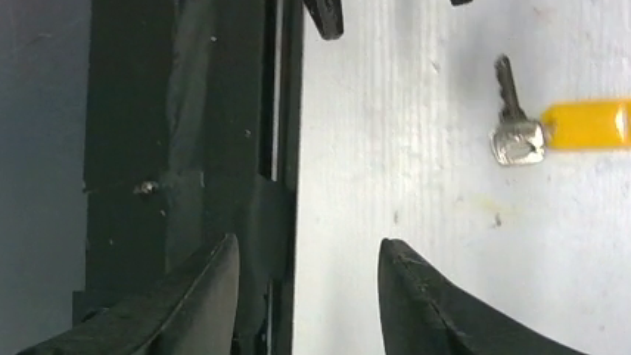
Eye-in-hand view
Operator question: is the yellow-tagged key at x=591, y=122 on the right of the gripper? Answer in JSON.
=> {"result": true}
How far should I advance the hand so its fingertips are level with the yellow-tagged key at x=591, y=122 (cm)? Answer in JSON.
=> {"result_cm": 10.6}
